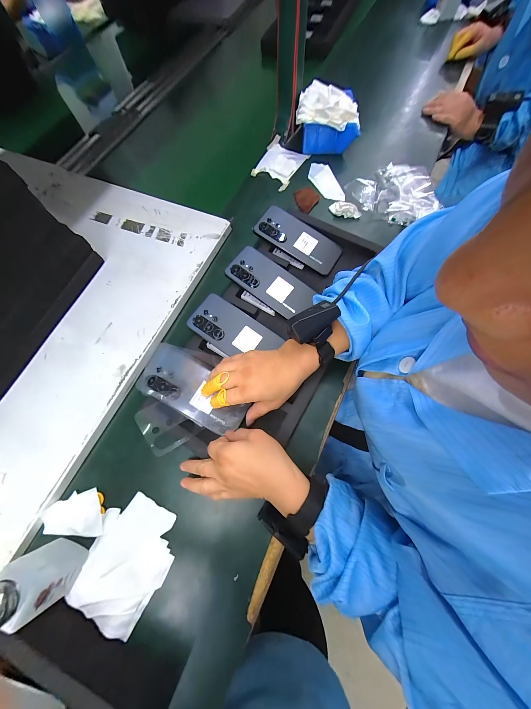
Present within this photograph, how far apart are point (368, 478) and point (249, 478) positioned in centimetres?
22.3

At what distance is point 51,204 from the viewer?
53.5cm

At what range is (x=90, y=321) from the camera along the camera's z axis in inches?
17.25

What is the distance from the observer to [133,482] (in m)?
0.36

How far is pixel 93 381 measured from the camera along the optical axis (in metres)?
0.40

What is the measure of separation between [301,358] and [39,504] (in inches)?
17.06

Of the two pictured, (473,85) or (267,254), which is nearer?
(267,254)

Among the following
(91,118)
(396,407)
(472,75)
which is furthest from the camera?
(91,118)

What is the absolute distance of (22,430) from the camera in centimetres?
38.5

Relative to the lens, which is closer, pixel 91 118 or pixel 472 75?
pixel 472 75

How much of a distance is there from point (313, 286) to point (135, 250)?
370 millimetres

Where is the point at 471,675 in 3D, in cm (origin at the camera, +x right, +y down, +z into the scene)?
(12.6, 19.5, 14.4)

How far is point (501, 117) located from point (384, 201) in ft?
1.36

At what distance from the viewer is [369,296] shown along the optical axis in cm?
32.9

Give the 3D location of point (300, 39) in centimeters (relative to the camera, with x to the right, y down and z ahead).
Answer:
(9.0, -80.1, 60.2)

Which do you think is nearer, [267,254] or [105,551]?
[105,551]

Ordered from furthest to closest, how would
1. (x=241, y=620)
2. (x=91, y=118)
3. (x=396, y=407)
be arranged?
(x=91, y=118)
(x=241, y=620)
(x=396, y=407)

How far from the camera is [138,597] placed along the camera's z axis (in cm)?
31.3

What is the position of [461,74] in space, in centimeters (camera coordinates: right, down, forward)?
(59.8, -85.3, 72.2)

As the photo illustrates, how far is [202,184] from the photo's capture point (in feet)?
4.34

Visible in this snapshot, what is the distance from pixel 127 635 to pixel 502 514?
0.44 m

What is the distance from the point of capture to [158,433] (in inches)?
13.31

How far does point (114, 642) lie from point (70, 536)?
141 mm
